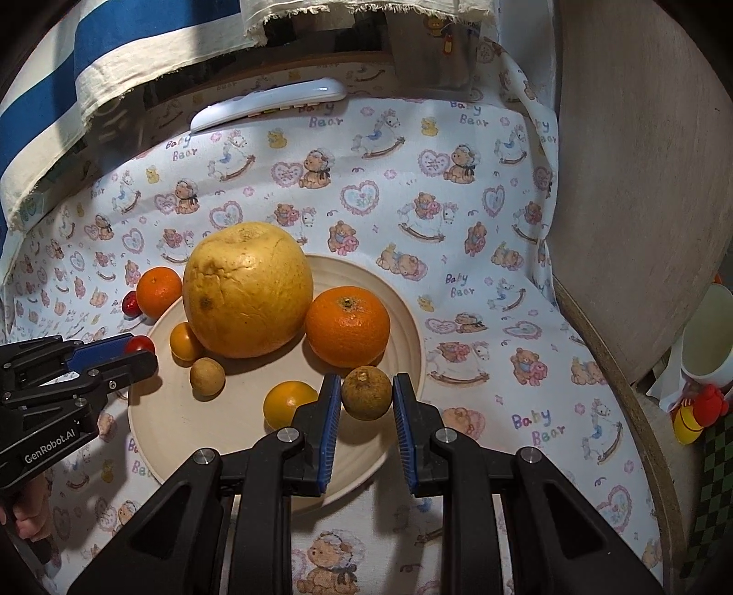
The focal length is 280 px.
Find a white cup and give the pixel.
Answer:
[708,338]

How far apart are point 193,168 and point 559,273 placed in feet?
1.203

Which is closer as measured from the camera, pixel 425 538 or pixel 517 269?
pixel 425 538

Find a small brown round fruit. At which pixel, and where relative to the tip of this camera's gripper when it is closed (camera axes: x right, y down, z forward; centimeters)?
(366,393), offset (-0.1, -0.1, -1.7)

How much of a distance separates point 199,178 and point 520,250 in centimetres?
33.3

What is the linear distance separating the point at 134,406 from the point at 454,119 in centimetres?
32.7

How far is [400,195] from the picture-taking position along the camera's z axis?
234 millimetres

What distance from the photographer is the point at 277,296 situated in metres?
0.145

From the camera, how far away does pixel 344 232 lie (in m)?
0.259

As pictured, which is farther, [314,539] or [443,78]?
[443,78]

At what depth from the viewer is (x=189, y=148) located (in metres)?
0.183

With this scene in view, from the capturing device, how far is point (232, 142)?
0.189 m

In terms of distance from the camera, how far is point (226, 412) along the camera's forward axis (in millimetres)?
147

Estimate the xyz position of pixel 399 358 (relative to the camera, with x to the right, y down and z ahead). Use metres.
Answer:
(0.019, 0.029, 0.162)

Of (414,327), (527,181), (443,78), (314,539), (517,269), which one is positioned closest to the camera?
(314,539)

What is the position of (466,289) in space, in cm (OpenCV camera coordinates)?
(9.8, -1.9, 26.6)

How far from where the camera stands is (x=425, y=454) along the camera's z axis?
72mm

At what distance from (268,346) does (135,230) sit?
23.5cm

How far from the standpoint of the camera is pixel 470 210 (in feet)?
0.759
